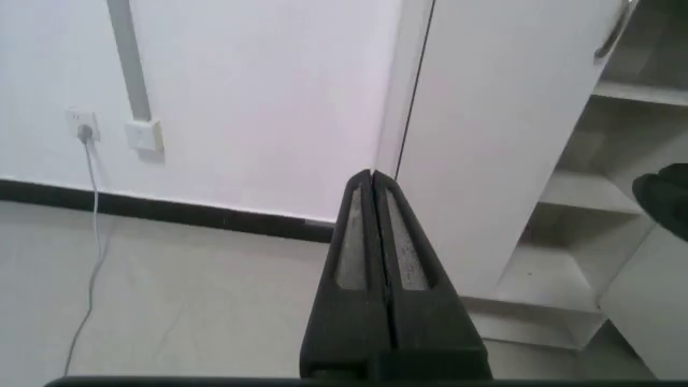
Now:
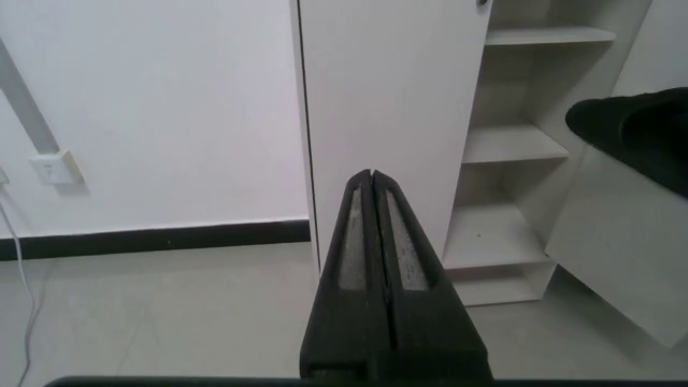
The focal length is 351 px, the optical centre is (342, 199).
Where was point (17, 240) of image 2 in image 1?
[96, 193]
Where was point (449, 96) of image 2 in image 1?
[544, 136]
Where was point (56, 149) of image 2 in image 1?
[148, 118]
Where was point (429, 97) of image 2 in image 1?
[524, 134]
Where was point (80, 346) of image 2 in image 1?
[135, 303]
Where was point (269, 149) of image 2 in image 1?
[341, 153]
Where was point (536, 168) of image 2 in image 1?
[601, 219]
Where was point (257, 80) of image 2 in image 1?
[346, 87]
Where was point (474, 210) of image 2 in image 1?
[527, 248]
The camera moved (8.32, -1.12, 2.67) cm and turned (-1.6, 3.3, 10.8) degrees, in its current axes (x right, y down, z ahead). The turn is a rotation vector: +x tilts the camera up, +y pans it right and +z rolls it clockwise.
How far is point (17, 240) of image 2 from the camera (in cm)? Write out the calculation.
Match in image 1: (96, 193)
Lens distortion: small
Corrected for the turn = (96, 193) rotated by (1.6, -3.3, -10.8) degrees = (67, 233)
Disparity in x = 67 - 17 = 50 px
Pixels from centre = 67 - 342 = -275 px
Depth = (focal length × move right - pixels from centre × move ahead) / disparity = (351 × 8.32 - (-275) × 2.67) / 50 = (2920.32 - (-734.25)) / 50 = 3654.57 / 50 = 73.1 cm
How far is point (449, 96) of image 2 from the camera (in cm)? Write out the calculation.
Match in image 1: (544, 136)
Lens distortion: small
Corrected for the turn = (544, 136) rotated by (1.6, -3.3, -10.8) degrees = (504, 94)
Disparity in x = 504 - 449 = 55 px
Pixels from centre = 504 - 342 = 162 px
Depth = (focal length × move right - pixels from centre × move ahead) / disparity = (351 × 8.32 - 162 × 2.67) / 55 = (2920.32 - 432.54) / 55 = 2487.78 / 55 = 45.2 cm
